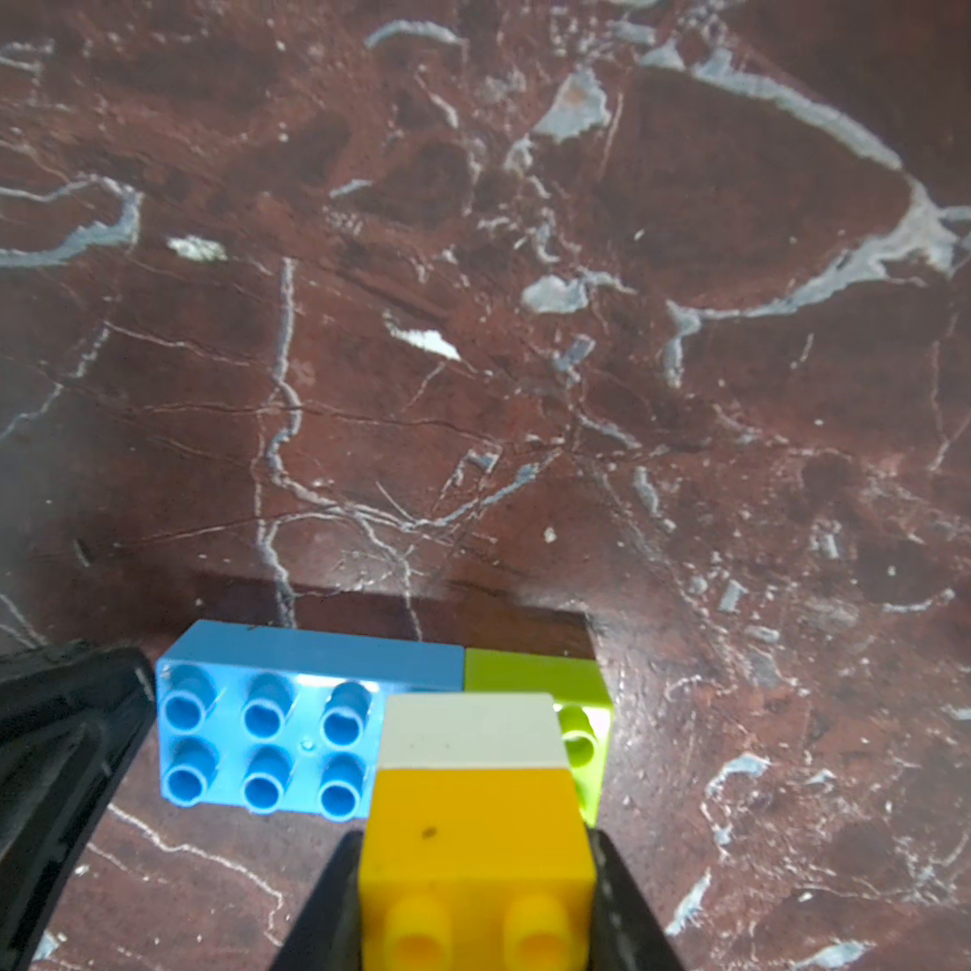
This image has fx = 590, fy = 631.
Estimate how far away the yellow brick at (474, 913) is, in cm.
7.8
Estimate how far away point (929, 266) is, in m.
0.120
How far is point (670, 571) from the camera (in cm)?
13.6
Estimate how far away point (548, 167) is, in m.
0.117
